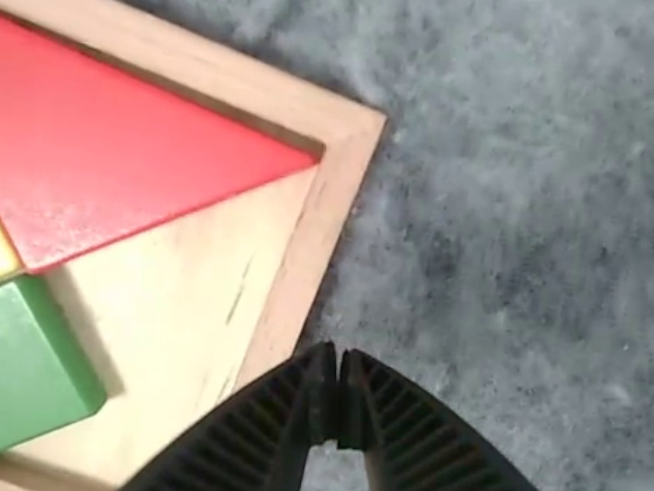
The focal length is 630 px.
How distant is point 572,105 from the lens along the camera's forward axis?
0.143 m

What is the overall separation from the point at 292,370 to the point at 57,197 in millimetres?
66

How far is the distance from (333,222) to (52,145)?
0.062 metres

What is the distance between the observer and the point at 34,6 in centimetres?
14.0

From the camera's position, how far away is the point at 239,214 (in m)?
0.151

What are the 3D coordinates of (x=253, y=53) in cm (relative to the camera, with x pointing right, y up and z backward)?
(-1.7, 4.3, -14.6)

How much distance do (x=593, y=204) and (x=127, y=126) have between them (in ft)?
0.353

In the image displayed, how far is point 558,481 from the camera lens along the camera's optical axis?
0.158 meters

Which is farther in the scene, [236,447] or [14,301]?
[14,301]

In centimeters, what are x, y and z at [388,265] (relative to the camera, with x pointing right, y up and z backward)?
(1.5, -0.5, -15.2)

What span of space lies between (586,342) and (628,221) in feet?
0.104

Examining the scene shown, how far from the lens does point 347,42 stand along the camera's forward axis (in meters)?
0.145

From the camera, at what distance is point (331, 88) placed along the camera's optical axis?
146 millimetres

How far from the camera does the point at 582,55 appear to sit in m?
0.142

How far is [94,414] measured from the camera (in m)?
0.152

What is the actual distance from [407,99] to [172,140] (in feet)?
0.175

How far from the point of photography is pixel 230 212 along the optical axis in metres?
0.151

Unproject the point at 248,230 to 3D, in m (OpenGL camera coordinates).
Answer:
(-0.018, 0.003, -0.151)

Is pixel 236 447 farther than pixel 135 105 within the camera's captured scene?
No

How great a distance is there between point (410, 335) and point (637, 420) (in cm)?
6.3

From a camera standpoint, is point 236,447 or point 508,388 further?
point 508,388
